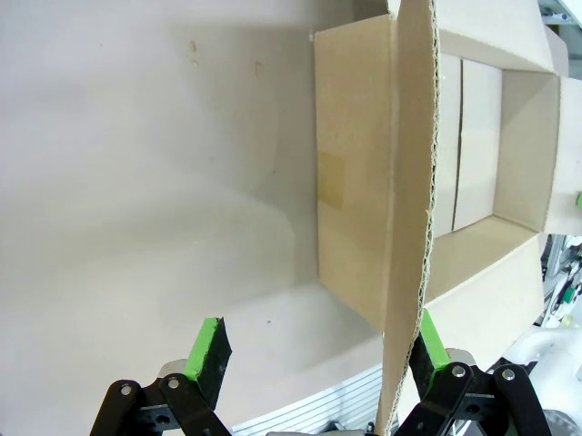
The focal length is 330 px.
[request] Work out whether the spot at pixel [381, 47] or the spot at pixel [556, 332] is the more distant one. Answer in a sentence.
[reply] The spot at pixel [556, 332] is farther.
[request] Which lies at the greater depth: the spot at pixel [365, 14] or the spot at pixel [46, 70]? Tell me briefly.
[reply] Looks like the spot at pixel [365, 14].
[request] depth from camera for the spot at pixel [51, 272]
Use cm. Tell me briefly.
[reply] Roughly 22.0 cm.
